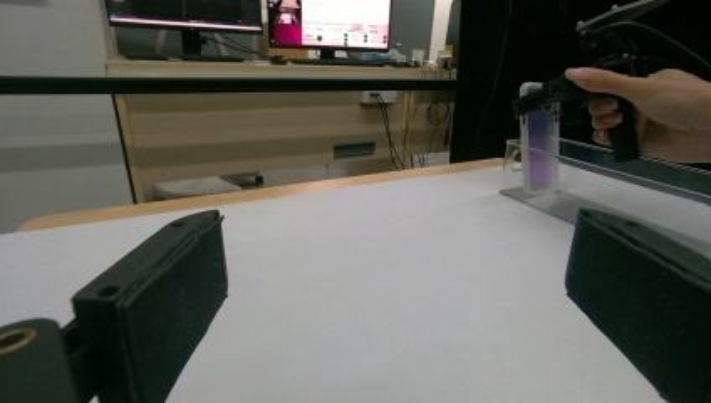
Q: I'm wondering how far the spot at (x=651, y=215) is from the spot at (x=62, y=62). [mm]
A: 1452
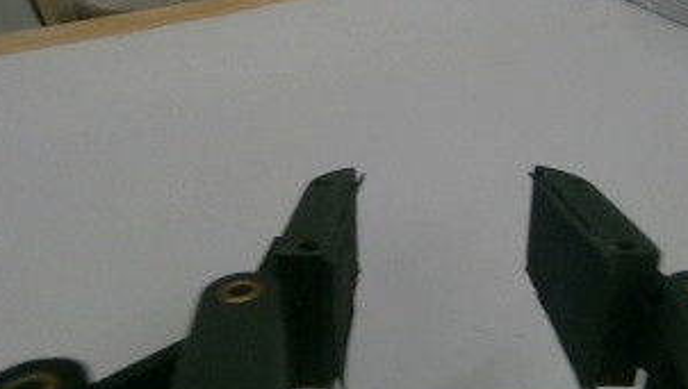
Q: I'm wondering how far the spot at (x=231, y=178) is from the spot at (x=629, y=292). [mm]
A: 191
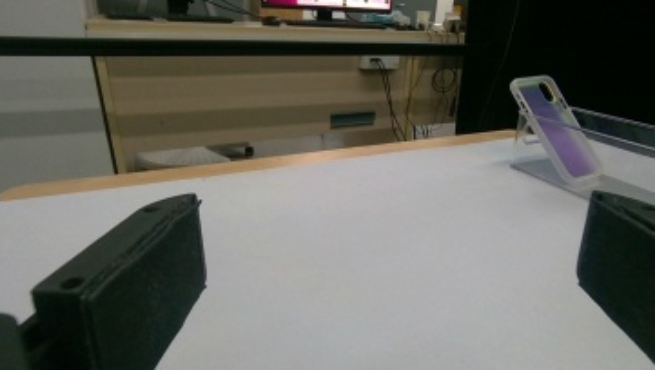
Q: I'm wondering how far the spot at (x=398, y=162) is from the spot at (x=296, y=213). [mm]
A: 189
